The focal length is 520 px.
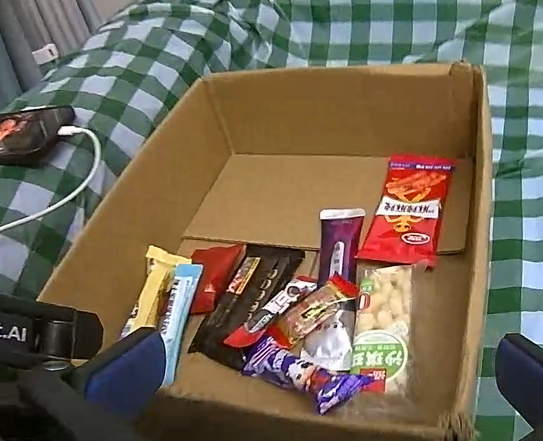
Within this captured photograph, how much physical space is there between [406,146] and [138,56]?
0.32 meters

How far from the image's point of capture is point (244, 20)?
2.329 feet

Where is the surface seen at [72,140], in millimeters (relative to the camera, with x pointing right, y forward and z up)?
(-191, 475, 75)

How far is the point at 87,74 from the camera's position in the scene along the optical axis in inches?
21.64

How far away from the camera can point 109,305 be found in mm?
403

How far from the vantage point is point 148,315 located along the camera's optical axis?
40.5 centimetres

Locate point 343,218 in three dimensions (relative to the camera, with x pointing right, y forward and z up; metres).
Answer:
(0.063, 0.457, 0.002)

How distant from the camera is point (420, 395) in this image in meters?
0.33

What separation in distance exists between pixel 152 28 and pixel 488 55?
419mm

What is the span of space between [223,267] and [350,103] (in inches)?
7.87

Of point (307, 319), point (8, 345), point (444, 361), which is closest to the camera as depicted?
point (8, 345)

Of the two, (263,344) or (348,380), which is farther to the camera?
(263,344)

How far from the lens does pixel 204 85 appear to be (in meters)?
0.53

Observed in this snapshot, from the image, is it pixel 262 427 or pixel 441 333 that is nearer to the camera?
pixel 262 427

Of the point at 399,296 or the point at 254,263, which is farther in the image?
the point at 254,263

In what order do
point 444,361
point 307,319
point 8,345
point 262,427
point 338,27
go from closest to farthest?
point 8,345
point 262,427
point 444,361
point 307,319
point 338,27

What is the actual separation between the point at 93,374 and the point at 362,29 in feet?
2.26

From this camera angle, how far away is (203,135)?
1.755 ft

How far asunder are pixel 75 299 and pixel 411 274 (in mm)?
260

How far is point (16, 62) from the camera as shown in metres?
0.89

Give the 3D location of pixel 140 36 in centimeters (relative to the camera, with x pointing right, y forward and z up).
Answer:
(-16.6, 60.9, 22.5)

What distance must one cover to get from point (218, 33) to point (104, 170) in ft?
0.96

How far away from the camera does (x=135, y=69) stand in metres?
0.57
